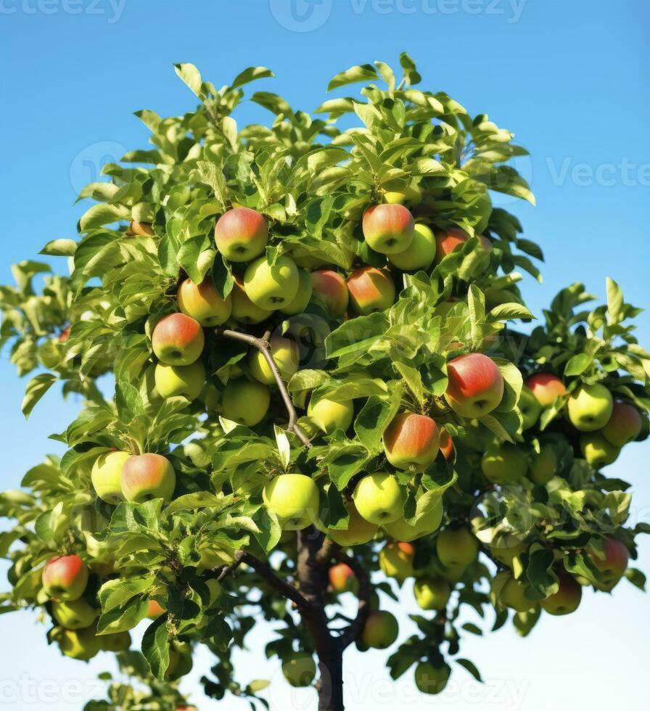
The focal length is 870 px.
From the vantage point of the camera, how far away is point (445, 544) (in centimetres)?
518

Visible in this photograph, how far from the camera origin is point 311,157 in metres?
4.15

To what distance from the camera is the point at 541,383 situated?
16.6 ft

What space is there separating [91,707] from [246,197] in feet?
13.6

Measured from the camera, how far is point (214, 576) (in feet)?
12.7

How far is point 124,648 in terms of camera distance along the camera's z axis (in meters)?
5.32

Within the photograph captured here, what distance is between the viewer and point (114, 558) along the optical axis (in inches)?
185

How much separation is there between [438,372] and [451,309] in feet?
1.32

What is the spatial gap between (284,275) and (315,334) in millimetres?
436

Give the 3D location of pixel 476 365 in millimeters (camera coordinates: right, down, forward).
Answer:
(584, 38, 3367)

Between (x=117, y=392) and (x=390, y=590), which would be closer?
(x=117, y=392)

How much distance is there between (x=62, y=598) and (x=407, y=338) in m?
2.63

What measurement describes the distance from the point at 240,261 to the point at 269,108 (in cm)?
179

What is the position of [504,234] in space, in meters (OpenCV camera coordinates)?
(1.06, -0.71, 5.15)

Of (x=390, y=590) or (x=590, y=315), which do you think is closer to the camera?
(x=590, y=315)

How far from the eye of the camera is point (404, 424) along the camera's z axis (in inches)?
131

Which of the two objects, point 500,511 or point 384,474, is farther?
point 500,511

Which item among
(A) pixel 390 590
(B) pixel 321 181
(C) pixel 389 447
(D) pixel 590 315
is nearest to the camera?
(C) pixel 389 447

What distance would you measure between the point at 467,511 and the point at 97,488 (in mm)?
2307

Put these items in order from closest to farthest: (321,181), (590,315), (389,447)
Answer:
(389,447) < (321,181) < (590,315)

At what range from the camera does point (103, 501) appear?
4.41 meters

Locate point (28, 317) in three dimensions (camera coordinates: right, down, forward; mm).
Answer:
(-2175, -280, 6402)

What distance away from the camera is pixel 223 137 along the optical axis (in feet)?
16.6
